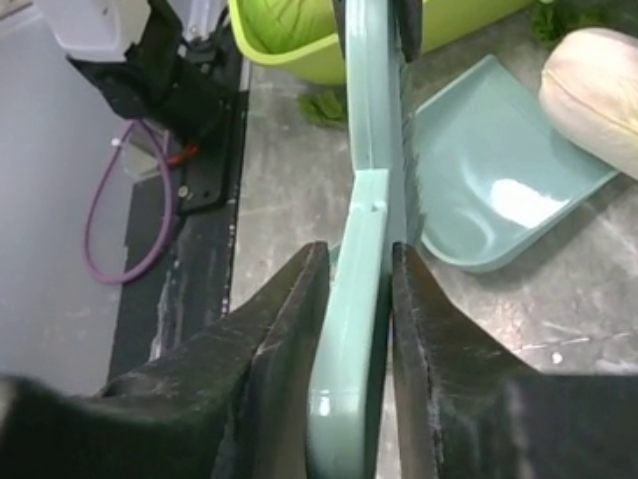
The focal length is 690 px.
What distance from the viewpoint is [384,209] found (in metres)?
0.147

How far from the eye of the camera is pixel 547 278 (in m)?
0.429

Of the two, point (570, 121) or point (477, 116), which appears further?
point (477, 116)

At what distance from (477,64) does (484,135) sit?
0.063 metres

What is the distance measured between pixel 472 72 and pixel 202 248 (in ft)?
0.884

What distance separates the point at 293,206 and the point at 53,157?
13.78 inches

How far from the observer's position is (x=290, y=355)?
0.102 m

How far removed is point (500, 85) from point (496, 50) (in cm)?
3.3

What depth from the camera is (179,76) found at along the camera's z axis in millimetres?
591

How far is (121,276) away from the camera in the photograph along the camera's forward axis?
638mm

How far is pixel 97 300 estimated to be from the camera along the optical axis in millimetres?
650

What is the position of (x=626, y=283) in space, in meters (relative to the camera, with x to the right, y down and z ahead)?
(0.184, 0.027, 0.401)

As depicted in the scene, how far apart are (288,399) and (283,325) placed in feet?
0.036

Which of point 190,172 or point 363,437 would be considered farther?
point 190,172

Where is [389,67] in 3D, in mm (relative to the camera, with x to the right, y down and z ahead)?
(17, -41, 163)

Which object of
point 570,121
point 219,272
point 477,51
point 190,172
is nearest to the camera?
point 570,121

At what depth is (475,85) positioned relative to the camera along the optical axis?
50.9cm

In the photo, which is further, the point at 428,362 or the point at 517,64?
the point at 517,64

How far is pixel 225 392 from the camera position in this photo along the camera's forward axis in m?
0.073

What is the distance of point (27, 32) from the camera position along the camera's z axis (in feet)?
3.064

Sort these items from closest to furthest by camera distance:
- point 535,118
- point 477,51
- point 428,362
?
1. point 428,362
2. point 535,118
3. point 477,51

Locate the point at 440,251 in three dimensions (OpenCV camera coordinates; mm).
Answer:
(85, 8, 475)
